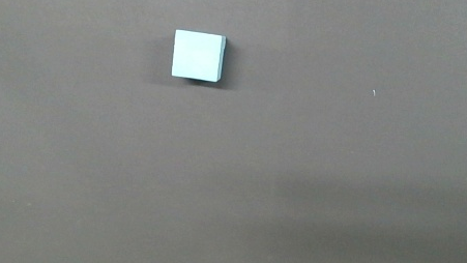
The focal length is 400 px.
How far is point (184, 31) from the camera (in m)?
0.51
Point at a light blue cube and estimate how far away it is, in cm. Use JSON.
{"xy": [199, 51], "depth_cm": 51.4}
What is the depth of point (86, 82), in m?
0.58
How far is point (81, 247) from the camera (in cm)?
63.9
